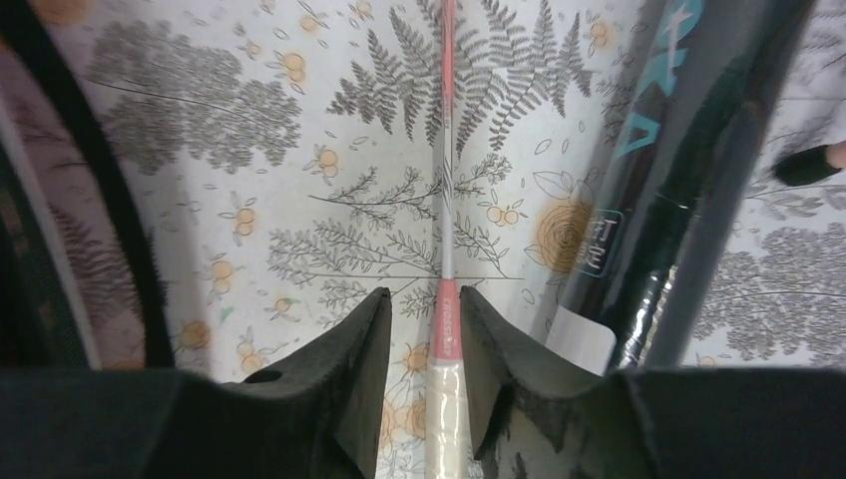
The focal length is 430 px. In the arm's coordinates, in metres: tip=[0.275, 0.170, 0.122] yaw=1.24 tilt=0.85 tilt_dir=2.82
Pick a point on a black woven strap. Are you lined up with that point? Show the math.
Black woven strap: at (22, 30)
Spot straight below the gripper: (428, 269)
Error right in the picture ≈ -0.238 m
Error up in the picture ≈ 0.143 m
Picture right, in the arm's axes = (cos(yaw), sin(yaw)) = (cos(1.24), sin(1.24)) = (0.325, 0.946)
Picture up, in the arm's axes = (-sin(yaw), cos(yaw)) = (-0.946, 0.325)
Move = error right × picture right + error up × picture up = -0.238 × (0.325, 0.946) + 0.143 × (-0.946, 0.325) = (-0.213, -0.179) m
Goal = tip + move = (0.275, 0.170) + (-0.213, -0.179) = (0.062, -0.009) m
Length of the move = √((-0.213)² + (-0.179)²) = 0.278 m
Lined up (within 0.02 m)? 0.278 ≥ 0.02, so no
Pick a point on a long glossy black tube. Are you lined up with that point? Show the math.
Long glossy black tube: at (720, 55)
Spot straight below the gripper: (428, 269)
Error right in the picture ≈ 0.137 m
Error up in the picture ≈ 0.104 m
Picture right, in the arm's axes = (cos(yaw), sin(yaw)) = (cos(1.24), sin(1.24)) = (0.325, 0.946)
Picture up, in the arm's axes = (-sin(yaw), cos(yaw)) = (-0.946, 0.325)
Move = error right × picture right + error up × picture up = 0.137 × (0.325, 0.946) + 0.104 × (-0.946, 0.325) = (-0.054, 0.163) m
Goal = tip + move = (0.275, 0.170) + (-0.054, 0.163) = (0.221, 0.333) m
Length of the move = √((-0.054)² + 0.163²) = 0.172 m
Lined up (within 0.02 m)? 0.172 ≥ 0.02, so no
